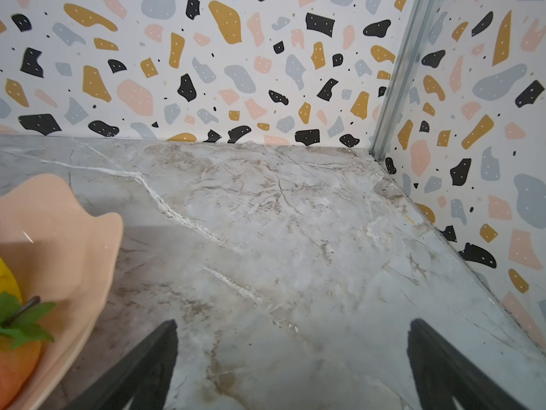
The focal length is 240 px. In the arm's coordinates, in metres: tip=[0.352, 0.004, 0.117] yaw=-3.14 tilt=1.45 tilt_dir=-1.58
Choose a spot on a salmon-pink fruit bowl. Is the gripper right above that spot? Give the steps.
Salmon-pink fruit bowl: at (56, 245)
Spot straight below the gripper: below the picture
Offset right in the picture ≈ -0.190 m
Offset up in the picture ≈ 0.093 m
Picture right, in the arm's axes = (cos(yaw), sin(yaw)) = (cos(-3.14), sin(-3.14)) = (-1.000, -0.002)
Picture up, in the arm's axes = (-sin(yaw), cos(yaw)) = (0.002, -1.000)
Move = offset right * picture right + offset up * picture up = -0.190 * (-1.000, -0.002) + 0.093 * (0.002, -1.000) = (0.190, -0.093) m
Target = tip + move = (0.352, 0.004) + (0.190, -0.093) = (0.542, -0.089) m
Length of the move = sqrt(0.190^2 + (-0.093)^2) = 0.212 m
Lined up (within 0.02 m)? 0.212 >= 0.02, so no
